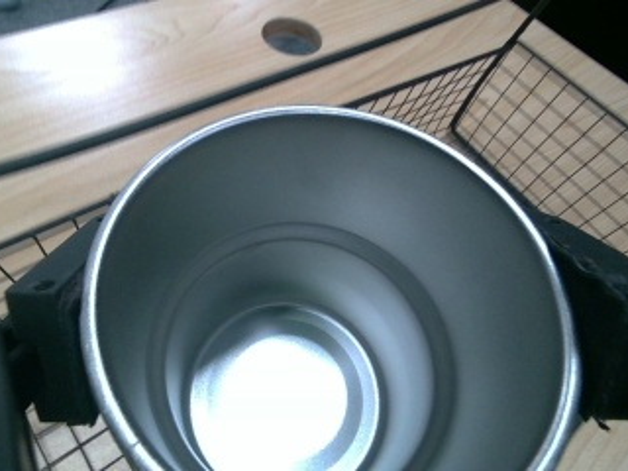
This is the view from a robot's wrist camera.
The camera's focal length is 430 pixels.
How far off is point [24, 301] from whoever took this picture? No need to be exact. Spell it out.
Six centimetres.
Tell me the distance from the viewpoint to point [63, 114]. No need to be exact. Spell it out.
Twenty-six centimetres.
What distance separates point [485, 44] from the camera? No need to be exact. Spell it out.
Forty centimetres.
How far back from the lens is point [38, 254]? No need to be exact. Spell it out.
Twenty-one centimetres.
